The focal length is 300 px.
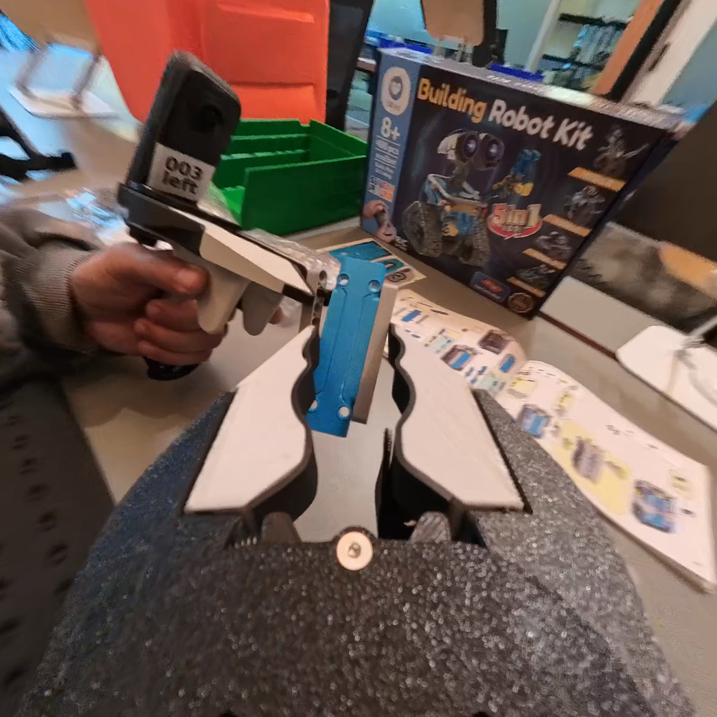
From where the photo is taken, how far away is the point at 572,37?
3284 mm

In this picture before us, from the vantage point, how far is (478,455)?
0.239 ft

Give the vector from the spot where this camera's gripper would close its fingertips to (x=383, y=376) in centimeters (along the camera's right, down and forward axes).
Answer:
(2.7, 3.4, 16.1)

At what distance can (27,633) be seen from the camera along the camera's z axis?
0.142 metres

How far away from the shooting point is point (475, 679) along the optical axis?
39 millimetres

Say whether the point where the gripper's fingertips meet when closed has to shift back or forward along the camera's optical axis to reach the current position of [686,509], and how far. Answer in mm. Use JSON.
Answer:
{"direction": "forward", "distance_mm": 103}

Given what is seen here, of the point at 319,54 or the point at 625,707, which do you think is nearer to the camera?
the point at 625,707

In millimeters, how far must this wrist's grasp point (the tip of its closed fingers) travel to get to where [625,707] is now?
133

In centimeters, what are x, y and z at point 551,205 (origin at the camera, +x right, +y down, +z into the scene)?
(21.3, -16.9, 33.3)

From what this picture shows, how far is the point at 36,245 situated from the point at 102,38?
2.247 ft

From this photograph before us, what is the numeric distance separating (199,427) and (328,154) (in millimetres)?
670

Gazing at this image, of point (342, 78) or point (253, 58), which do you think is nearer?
point (253, 58)

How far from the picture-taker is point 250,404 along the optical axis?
8.7 cm

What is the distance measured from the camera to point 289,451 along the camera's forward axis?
7.4cm

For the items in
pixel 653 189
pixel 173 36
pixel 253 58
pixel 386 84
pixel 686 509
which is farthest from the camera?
pixel 253 58

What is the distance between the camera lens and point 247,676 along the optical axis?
1.54 inches

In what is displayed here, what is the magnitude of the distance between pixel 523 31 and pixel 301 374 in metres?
4.503

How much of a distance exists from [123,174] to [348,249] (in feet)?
1.386

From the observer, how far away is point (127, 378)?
0.265 m

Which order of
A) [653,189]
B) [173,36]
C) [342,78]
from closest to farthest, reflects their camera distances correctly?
[653,189], [173,36], [342,78]

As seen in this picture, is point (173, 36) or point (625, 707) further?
point (173, 36)

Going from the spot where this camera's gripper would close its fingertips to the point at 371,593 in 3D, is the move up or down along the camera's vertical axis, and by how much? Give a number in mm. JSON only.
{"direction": "down", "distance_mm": 52}

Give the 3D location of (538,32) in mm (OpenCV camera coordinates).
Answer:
(1692, -3069, 2831)

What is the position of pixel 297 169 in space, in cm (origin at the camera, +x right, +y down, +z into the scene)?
(-8.2, -25.7, 40.8)

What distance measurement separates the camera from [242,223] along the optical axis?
0.404 m

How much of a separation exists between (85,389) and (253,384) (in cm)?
24.9

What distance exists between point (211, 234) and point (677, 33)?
386.8cm
